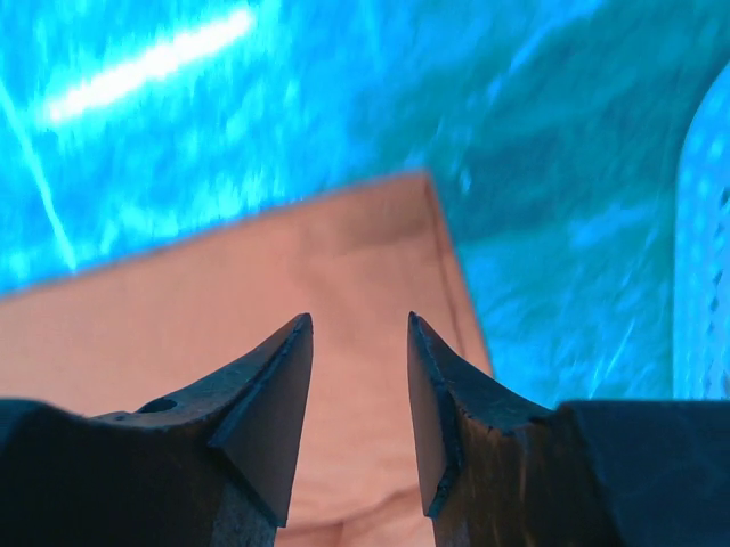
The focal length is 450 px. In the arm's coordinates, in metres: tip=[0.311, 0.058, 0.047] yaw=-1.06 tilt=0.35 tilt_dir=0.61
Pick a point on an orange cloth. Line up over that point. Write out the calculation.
Orange cloth: pixel (99, 342)
Where the gripper would land: (365, 272)
Gap right in the image ≈ -0.121 m
Gap up in the image ≈ -0.038 m
Image right, in the arm's axes = (cos(yaw), sin(yaw)) = (cos(-1.06), sin(-1.06)) = (0.489, -0.872)
Image up, in the arm's axes = (-sin(yaw), cos(yaw)) = (0.872, 0.489)
Move = gap right * image right + gap up * image up = -0.121 * (0.489, -0.872) + (-0.038) * (0.872, 0.489) = (-0.092, 0.087) m
Goal = tip + move = (0.311, 0.058) + (-0.092, 0.087) = (0.219, 0.145) m
Length of the move = sqrt((-0.092)^2 + 0.087^2) = 0.127 m
Lined up already (within 0.02 m)? 0.127 >= 0.02, so no
